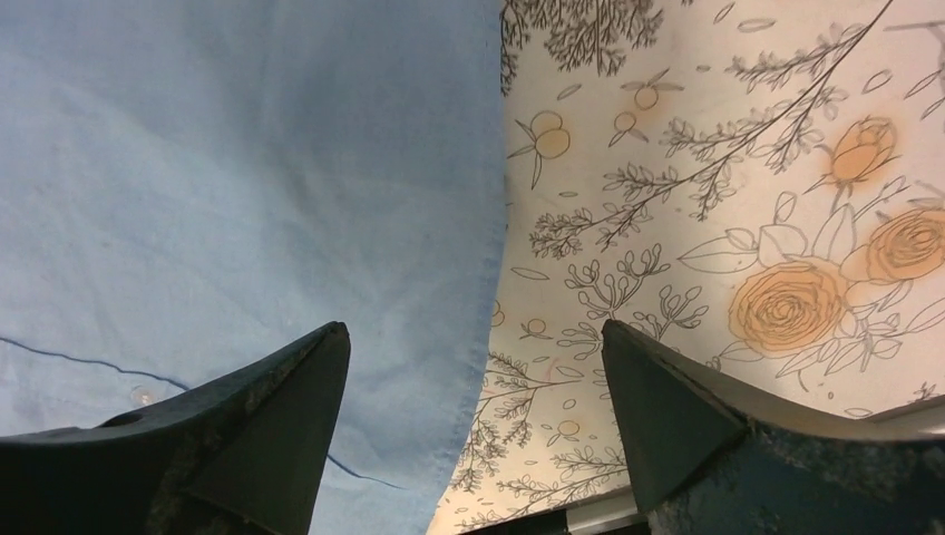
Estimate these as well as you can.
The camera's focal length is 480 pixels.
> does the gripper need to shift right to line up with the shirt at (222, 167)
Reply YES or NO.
NO
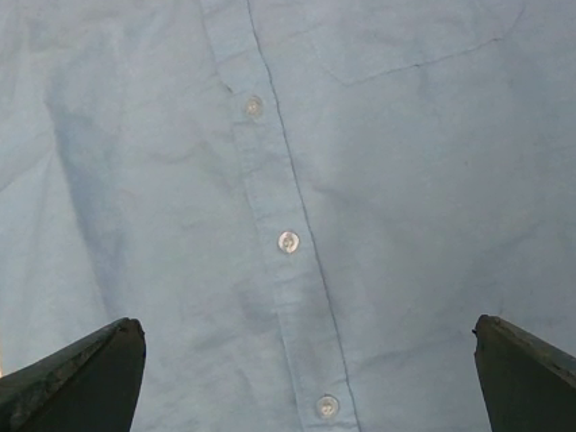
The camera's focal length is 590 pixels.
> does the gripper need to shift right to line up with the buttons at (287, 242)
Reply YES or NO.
NO
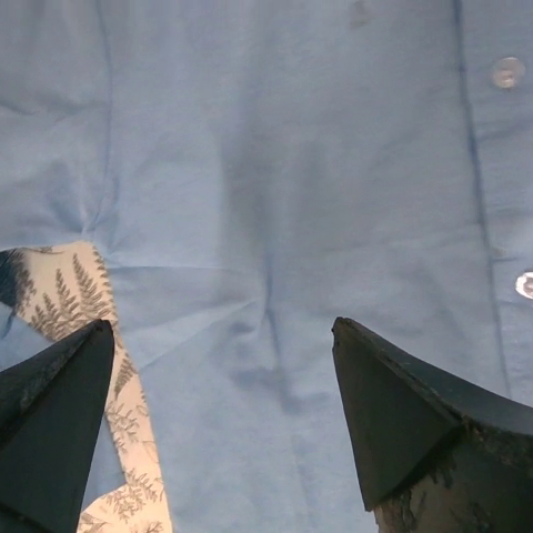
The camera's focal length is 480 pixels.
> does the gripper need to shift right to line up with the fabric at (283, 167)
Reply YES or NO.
YES
